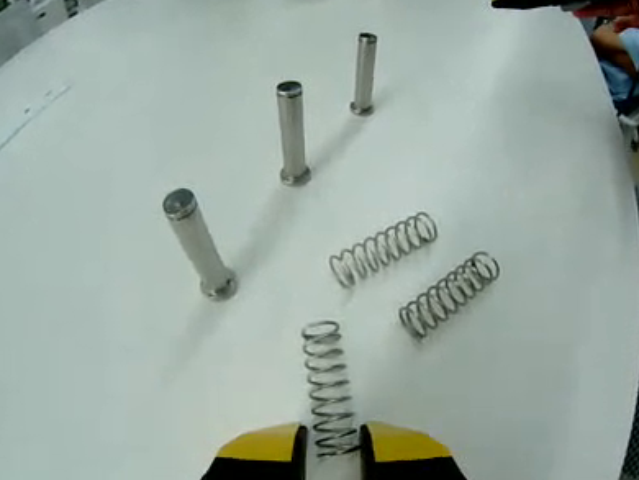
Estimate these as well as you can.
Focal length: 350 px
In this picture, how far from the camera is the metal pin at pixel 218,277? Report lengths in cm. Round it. That's 14 cm.
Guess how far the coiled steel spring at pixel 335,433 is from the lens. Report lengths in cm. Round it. The coiled steel spring at pixel 335,433 sits about 12 cm away.
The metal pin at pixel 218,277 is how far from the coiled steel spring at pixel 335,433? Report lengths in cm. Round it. Roughly 8 cm in a straight line.
